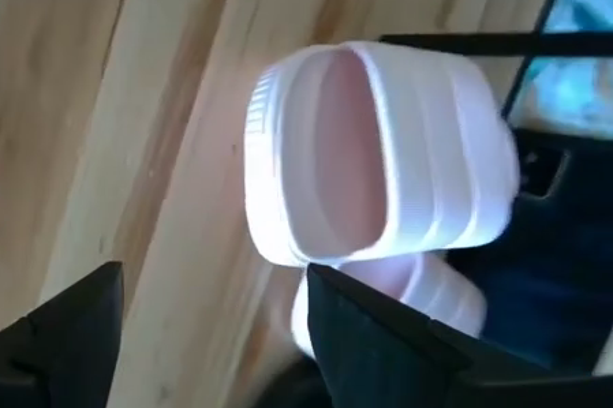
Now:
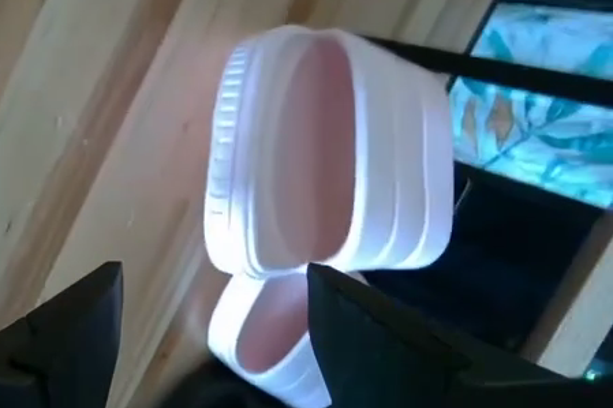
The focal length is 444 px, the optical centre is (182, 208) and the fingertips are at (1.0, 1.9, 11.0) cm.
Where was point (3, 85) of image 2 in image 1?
[81, 141]
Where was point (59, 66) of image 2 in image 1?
[121, 118]
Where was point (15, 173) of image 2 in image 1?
[100, 206]
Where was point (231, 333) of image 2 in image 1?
[305, 329]
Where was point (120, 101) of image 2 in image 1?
[174, 136]
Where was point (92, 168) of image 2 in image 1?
[159, 193]
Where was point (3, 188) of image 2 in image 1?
[93, 218]
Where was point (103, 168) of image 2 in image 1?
[168, 192]
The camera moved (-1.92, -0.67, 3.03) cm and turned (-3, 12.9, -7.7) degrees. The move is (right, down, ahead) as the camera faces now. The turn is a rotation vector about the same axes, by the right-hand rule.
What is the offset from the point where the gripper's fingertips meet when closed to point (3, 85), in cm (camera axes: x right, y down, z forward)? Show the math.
In image 1: (81, 141)
Lens distortion: small, but the parallax is too slight for a reliable depth
Estimated depth ≈ 12.0 cm
Right of the camera = (x - centre x) * depth / focal length = (3 - 182) * 12.0 / 444 = -4.8 cm
Down from the camera = (y - centre y) * depth / focal length = (85 - 208) * 12.0 / 444 = -3.3 cm
Offset = (right, down, depth) - fingertips = (-4.8, -3.3, 12.0) - (1.0, 1.9, 11.0) = (-5.8, -5.2, 1.0) cm
Between the fingers? no
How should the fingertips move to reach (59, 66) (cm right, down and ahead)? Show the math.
In image 1: (121, 118)
Lens distortion: small
With the camera's turn undone = (121, 118) rotated by (3, -12.9, 7.7) degrees = (28, 73)
Shift in x = 28 - 59 = -31 px
Pixels from centre = 28 - 182 = -154 px
Depth = (focal length * move right - pixels from centre * move ahead) / shift = (444 * (-1.92) - (-154) * 3.03) / (-31) = (-852.48 - (-466.62)) / (-31) = -385.86 / (-31) = 12.4 cm
Right of the camera = (x - centre x) * depth / focal length = (59 - 182) * 12.4 / 444 = -3.4 cm
Down from the camera = (y - centre y) * depth / focal length = (66 - 208) * 12.4 / 444 = -4.0 cm
Offset = (right, down, depth) - fingertips = (-3.4, -4.0, 12.4) - (1.0, 1.9, 11.0) = (-4.4, -5.9, 1.4) cm
Between the fingers? no
